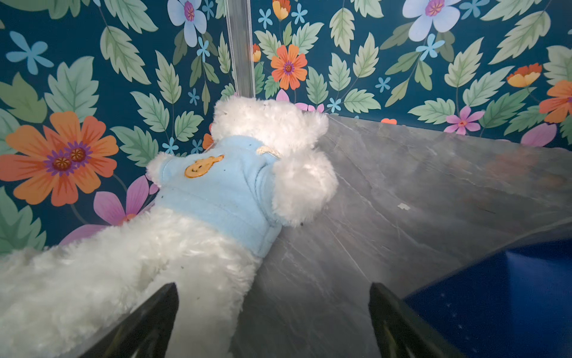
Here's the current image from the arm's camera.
The depth of the spot at [278, 288] is nineteen centimetres.
The distance separating the spot at [156, 134] and the spot at [126, 99] is roughly six centimetres.
Along the camera's viewing axis, the spot at [126, 99] is twenty-six centimetres out.
Along the camera's viewing axis, the spot at [156, 134] is thirty-two centimetres out.
Of the spot at [385, 294] and the spot at [280, 95], the more remote from the camera is the spot at [280, 95].
